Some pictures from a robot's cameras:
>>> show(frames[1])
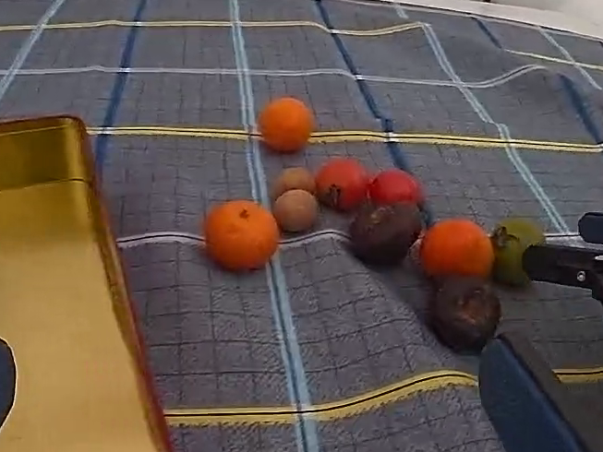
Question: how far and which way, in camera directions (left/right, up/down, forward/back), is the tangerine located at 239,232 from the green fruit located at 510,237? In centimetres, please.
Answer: Left by 14.9 centimeters, up by 0.5 centimeters and back by 0.2 centimeters.

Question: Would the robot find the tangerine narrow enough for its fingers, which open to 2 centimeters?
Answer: No.

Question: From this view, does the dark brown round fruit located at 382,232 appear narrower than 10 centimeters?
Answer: Yes.

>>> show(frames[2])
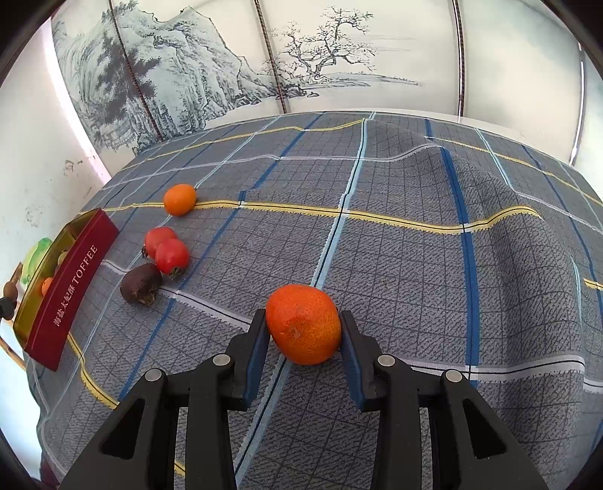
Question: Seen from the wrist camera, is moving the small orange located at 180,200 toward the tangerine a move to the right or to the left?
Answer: Right.

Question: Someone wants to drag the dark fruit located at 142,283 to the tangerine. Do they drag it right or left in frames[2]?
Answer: Right.

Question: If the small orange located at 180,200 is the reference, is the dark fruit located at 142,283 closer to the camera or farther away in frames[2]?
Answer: Closer.

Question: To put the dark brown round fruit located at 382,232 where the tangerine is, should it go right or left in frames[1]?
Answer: Left.

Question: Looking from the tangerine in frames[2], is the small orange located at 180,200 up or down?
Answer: Up.

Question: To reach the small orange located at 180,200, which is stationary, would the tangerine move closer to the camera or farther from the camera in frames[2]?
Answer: Farther.

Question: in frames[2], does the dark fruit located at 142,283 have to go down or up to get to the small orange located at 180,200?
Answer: Up.

